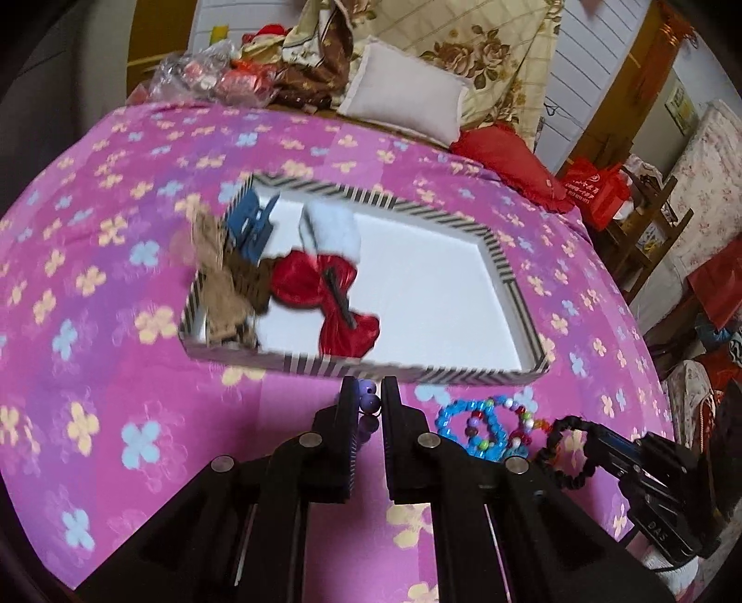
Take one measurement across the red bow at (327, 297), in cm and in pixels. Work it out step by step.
Actual size ≈ 10.6 cm
Edge pixels: (290, 252), (369, 349)
Size in the image = √((369 − 290)² + (349 − 252)²) = 125 px
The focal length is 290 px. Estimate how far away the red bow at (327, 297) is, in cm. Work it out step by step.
Depth = focal length × actual size ÷ size in the image = 290 × 10.6 ÷ 125 = 24.6 cm
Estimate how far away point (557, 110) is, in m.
0.824
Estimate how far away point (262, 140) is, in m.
0.425
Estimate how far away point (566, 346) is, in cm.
34.1
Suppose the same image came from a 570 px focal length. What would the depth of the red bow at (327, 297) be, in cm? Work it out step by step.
Depth = focal length × actual size ÷ size in the image = 570 × 10.6 ÷ 125 = 48.3 cm
